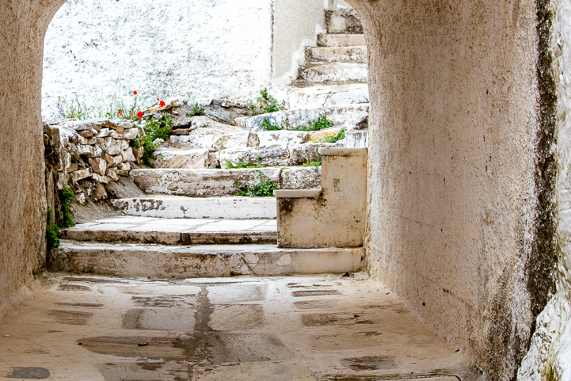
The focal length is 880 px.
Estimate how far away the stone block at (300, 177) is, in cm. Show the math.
Edge pixels: (279, 178), (321, 178)
Real size: about 34.0 cm
Size in the image = 321 - 279 = 42 px
Depth = focal length * real size / size in the image = 880 * 34.0 / 42 = 712.4 cm
